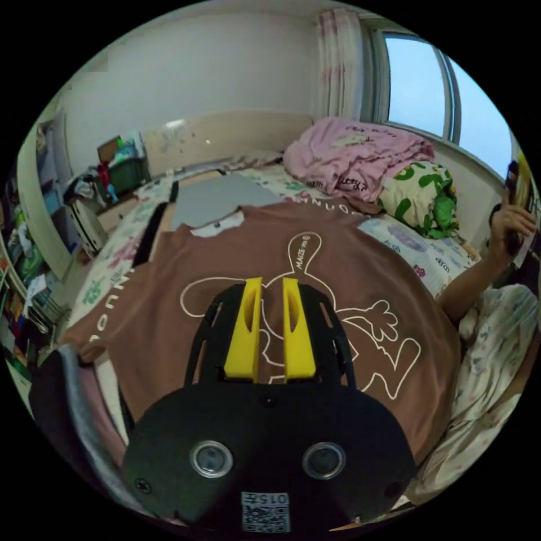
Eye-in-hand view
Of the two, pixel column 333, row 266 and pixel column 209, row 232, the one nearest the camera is pixel column 333, row 266.
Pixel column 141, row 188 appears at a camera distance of 40 in.
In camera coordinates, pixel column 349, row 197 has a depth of 25 in.
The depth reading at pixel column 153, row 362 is 7 in.
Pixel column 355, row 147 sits 24 in from the camera.
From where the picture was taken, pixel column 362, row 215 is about 20 in away.
